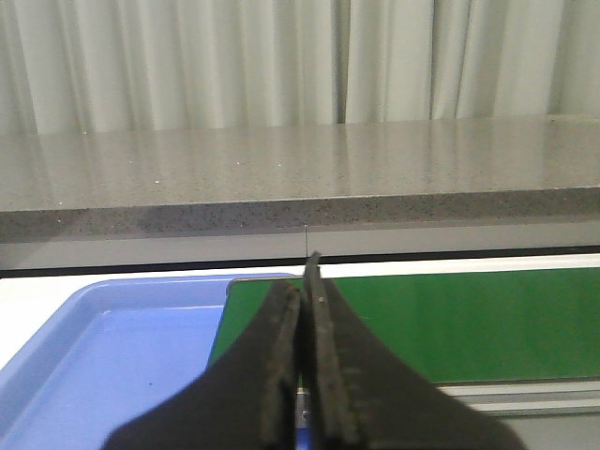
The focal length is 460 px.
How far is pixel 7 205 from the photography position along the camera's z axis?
0.62 m

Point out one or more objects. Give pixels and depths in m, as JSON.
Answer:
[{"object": "blue tray", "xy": [113, 348], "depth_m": 0.467}]

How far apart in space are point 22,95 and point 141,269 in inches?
28.58

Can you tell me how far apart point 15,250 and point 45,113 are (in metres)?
0.61

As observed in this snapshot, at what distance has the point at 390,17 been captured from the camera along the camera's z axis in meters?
1.10

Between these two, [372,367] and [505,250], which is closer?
[372,367]

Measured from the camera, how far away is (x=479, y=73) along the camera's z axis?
1.14 metres

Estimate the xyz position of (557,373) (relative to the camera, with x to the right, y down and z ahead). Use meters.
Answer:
(0.169, 0.111, 0.305)

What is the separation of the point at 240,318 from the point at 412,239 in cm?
31.0

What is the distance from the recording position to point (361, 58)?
1.13m

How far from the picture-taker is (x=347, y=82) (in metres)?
1.17

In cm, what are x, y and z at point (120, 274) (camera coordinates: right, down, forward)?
(-24.6, 9.6, 63.0)

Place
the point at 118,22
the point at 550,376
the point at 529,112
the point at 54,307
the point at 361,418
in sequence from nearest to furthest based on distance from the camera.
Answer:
the point at 361,418 < the point at 550,376 < the point at 54,307 < the point at 118,22 < the point at 529,112

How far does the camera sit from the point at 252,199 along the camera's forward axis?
1.983 ft

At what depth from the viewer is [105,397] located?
39.7 cm

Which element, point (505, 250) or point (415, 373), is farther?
point (505, 250)

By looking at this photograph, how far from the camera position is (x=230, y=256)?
2.059 feet

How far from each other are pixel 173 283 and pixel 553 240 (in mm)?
493
